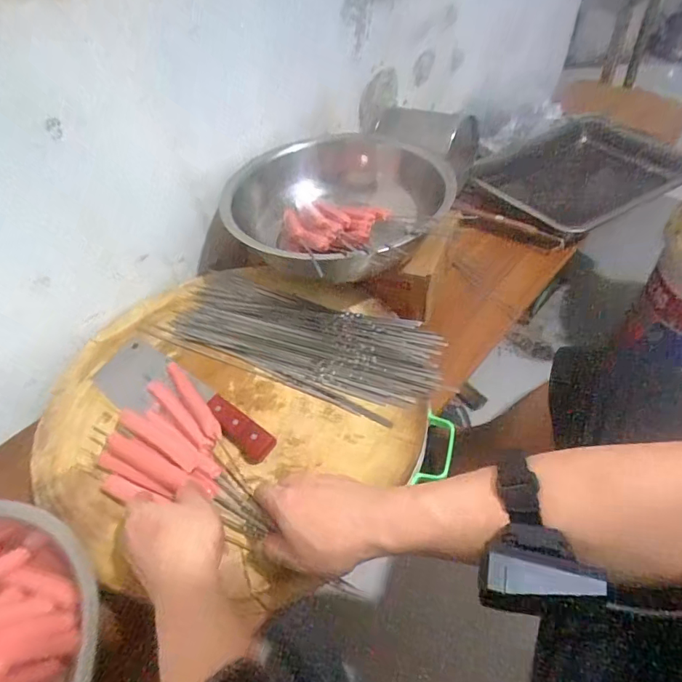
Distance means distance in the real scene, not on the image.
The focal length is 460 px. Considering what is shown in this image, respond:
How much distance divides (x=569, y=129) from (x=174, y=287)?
0.919 meters

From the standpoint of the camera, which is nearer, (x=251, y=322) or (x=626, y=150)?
(x=251, y=322)

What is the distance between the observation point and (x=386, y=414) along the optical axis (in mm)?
526

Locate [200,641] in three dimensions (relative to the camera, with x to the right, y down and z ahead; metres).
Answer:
(-0.091, 0.195, 0.299)

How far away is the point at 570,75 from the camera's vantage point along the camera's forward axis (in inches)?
82.90

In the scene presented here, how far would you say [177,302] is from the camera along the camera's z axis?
2.165 ft

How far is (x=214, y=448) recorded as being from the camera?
0.494 meters

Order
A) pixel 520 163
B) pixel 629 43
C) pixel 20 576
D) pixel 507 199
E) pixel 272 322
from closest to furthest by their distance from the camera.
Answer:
1. pixel 20 576
2. pixel 272 322
3. pixel 507 199
4. pixel 520 163
5. pixel 629 43

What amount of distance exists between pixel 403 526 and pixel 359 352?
26.9cm

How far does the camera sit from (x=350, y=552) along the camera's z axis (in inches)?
13.56

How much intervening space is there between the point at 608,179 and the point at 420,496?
1.149 metres

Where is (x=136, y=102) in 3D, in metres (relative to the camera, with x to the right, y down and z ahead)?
(-0.243, -0.283, 0.549)

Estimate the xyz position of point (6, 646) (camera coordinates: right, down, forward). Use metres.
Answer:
(-0.321, 0.293, 0.443)

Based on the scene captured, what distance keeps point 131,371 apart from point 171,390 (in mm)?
84

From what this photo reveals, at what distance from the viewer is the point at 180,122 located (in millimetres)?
608

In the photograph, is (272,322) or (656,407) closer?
(272,322)

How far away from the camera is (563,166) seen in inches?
43.93

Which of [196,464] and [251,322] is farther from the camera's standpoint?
[251,322]

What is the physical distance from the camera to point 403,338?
58.7 cm

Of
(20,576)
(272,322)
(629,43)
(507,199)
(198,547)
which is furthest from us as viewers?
(629,43)

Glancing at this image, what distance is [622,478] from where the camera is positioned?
0.287 m

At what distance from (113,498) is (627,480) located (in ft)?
1.501

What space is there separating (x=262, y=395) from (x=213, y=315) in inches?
6.22
